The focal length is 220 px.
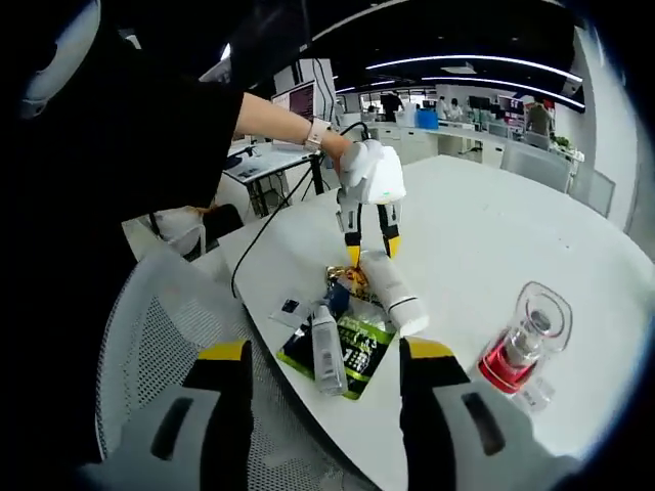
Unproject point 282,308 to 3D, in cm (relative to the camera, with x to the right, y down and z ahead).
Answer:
(-6.4, 9.5, 30.7)

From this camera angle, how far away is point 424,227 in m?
0.428

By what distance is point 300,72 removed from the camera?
60.1 cm

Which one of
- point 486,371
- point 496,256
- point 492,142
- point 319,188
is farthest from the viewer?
point 492,142

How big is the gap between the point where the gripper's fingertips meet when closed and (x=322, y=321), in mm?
119

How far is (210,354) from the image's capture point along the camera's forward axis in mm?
82

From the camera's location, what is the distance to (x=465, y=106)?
3.679 m

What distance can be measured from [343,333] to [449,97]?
6172mm

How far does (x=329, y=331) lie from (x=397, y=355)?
0.281ft

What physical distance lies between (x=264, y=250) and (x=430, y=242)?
0.340 metres

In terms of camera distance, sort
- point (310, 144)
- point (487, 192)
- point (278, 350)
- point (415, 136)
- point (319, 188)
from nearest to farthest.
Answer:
point (278, 350) → point (310, 144) → point (487, 192) → point (319, 188) → point (415, 136)

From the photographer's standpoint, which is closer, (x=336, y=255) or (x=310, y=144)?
(x=310, y=144)

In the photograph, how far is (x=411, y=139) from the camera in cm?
237.1

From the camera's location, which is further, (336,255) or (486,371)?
(336,255)

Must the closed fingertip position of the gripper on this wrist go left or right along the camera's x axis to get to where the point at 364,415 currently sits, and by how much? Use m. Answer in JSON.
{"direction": "right", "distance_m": 0.027}

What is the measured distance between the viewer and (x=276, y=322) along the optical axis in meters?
0.285

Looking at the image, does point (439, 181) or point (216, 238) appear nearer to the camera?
point (439, 181)

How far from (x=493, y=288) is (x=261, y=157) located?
2.727 ft

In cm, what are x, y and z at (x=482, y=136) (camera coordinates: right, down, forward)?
(190.6, -132.1, 186.4)

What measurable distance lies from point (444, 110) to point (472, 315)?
6.014m

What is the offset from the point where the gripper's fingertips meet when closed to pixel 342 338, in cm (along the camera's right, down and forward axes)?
(0.8, 5.9, 11.8)

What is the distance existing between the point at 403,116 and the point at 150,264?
3126mm

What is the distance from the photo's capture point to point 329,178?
329.2cm

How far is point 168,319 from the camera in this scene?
6.42 inches

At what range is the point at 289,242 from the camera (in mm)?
460

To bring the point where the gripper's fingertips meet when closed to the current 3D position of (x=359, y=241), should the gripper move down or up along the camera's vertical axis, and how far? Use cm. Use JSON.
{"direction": "up", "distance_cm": 6.0}

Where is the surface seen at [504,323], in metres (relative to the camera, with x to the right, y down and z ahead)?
(0.241, 0.107, 0.203)
